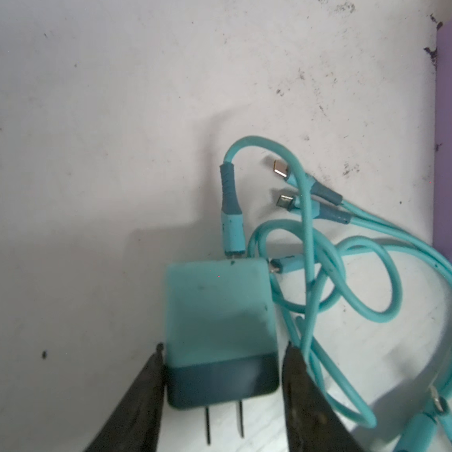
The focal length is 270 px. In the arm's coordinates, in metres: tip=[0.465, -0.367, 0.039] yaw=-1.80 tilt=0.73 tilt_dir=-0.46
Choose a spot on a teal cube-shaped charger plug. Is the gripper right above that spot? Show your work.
Teal cube-shaped charger plug: at (221, 350)
Going straight down, the gripper lands at: (219, 367)
Error right in the image: about -0.001 m
Error up in the image: about 0.007 m
Image right, in the arm's axes = (cos(yaw), sin(yaw)) = (cos(-1.80), sin(-1.80)) = (-0.227, -0.974)
Image up, in the arm's axes = (-sin(yaw), cos(yaw)) = (0.974, -0.227)
Move = error right * image right + error up * image up = -0.001 * (-0.227, -0.974) + 0.007 * (0.974, -0.227) = (0.007, -0.001) m
Target = tip + move = (0.465, -0.367) + (0.007, -0.001) = (0.472, -0.368) m
Distance to move = sqrt(0.007^2 + (-0.001)^2) = 0.007 m
Lined up (within 0.02 m)? 0.007 < 0.02, so yes
